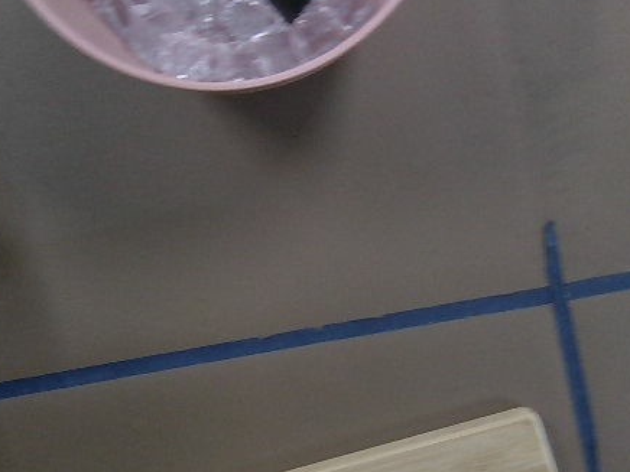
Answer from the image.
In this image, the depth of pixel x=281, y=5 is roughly 29.3 cm.
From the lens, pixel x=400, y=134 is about 37.2 cm away.
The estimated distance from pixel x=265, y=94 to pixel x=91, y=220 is 11.9 cm.
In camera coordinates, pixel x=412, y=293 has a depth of 37.1 cm.
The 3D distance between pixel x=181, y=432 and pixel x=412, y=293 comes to 15.0 cm.
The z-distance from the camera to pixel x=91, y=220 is 37.1 cm.
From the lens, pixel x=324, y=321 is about 37.1 cm away.
